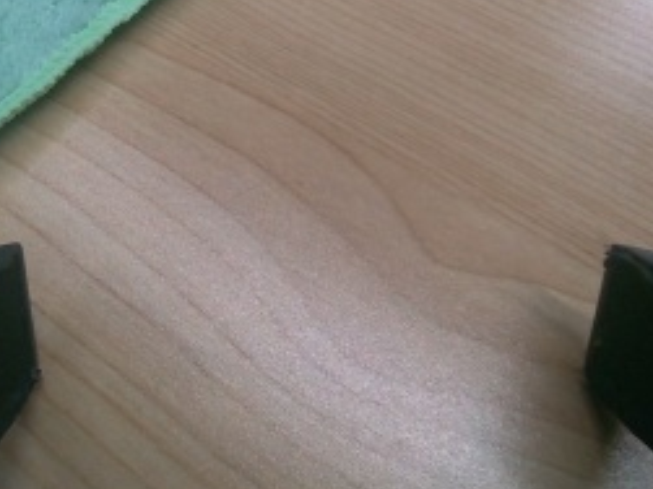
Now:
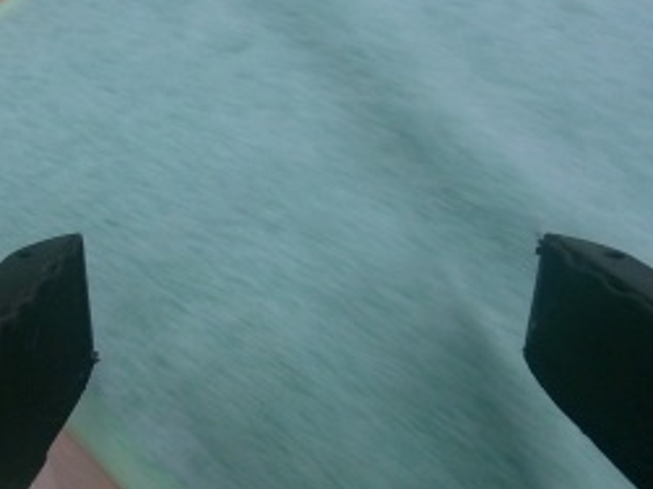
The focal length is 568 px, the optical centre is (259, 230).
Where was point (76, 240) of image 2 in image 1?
on the gripper
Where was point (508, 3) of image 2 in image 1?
out of view
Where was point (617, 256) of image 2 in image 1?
on the gripper
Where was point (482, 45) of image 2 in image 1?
out of view
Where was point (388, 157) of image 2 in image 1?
out of view
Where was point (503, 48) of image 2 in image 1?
out of view
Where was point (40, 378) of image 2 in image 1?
on the gripper
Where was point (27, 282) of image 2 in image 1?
on the gripper
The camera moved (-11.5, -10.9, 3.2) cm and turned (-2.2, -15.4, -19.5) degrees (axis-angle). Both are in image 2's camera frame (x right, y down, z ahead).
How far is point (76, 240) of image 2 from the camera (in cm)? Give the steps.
In image 1: it moves with the camera, so can't triangulate
Estimated depth: about 9.2 cm
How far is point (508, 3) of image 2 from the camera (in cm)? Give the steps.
In image 1: out of view, so can't triangulate
Estimated depth: about 16.3 cm
